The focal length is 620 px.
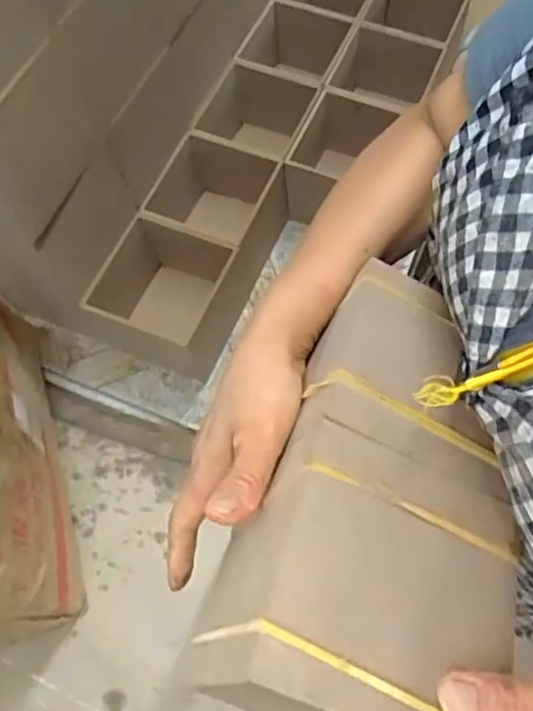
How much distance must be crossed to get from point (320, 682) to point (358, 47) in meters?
0.671

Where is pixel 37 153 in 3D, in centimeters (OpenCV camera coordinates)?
(-20.5, -18.4, 55.8)

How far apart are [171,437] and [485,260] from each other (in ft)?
1.441

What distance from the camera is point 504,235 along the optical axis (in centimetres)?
25.8

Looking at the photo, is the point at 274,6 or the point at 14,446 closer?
the point at 14,446

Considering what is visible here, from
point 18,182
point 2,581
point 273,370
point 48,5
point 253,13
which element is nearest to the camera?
point 273,370

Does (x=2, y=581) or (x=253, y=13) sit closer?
(x=2, y=581)

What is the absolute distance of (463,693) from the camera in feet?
0.811

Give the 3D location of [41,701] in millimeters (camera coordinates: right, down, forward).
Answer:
(-187, 289, 575)

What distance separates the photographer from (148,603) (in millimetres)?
594

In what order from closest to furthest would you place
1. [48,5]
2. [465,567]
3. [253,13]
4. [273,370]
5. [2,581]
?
[465,567] < [273,370] < [2,581] < [48,5] < [253,13]

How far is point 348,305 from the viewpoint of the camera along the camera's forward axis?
14.27 inches

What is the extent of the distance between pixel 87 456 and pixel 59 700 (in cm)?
20.4

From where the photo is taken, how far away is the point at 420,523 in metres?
0.283

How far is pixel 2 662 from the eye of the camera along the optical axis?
1.940ft

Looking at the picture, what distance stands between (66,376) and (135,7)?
45.3 centimetres

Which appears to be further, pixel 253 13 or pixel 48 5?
pixel 253 13

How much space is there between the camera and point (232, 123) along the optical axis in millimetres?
758

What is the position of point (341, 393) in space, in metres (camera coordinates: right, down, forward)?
(0.037, 0.017, 0.299)

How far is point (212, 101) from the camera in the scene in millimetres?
697

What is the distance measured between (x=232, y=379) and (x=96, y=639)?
357mm

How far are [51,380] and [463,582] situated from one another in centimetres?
50.5

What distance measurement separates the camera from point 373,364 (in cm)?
36.3
